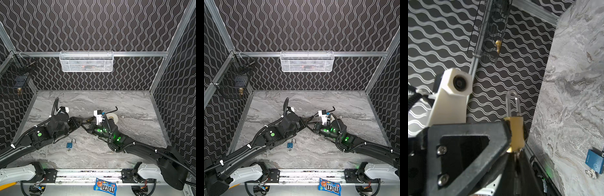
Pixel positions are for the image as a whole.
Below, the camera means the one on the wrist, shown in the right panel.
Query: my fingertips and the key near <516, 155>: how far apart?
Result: 13 millimetres
